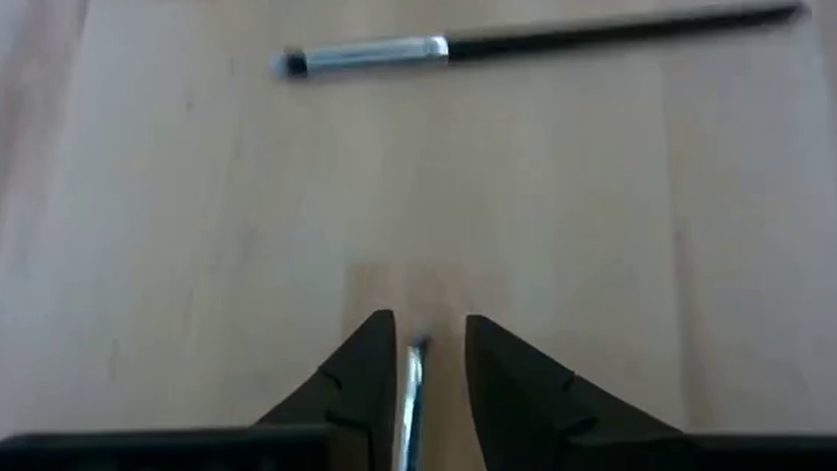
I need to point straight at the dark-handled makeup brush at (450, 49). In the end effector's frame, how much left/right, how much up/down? 6mm right, 63mm up
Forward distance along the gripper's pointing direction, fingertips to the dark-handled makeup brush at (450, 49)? 52mm
